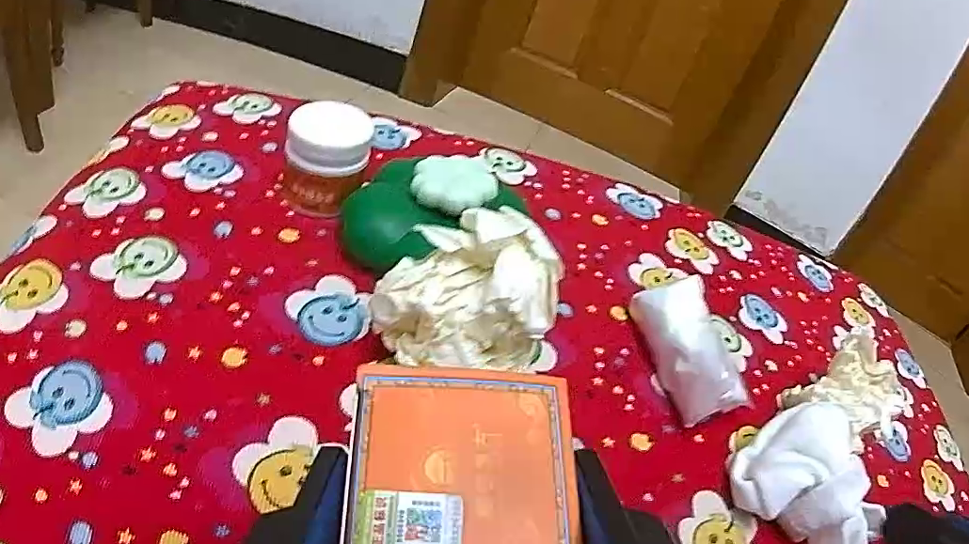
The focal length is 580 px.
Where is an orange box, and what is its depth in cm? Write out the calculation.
Location: (459, 521)
Endpoints: (349, 489), (576, 501)
Size in pixels = sqrt((576 - 349)**2 + (501 - 489)**2) = 227 px
Physical size ~ 4.2 cm
Distance from the camera = focal length * physical size / size in pixels = 580 * 4.2 / 227 = 10.7 cm
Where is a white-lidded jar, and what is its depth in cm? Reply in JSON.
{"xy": [328, 144], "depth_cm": 23.9}
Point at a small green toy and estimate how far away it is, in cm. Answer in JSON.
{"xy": [380, 216], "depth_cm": 24.1}
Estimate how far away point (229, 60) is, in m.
1.504
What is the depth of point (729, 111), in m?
1.431
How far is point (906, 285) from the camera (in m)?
1.598
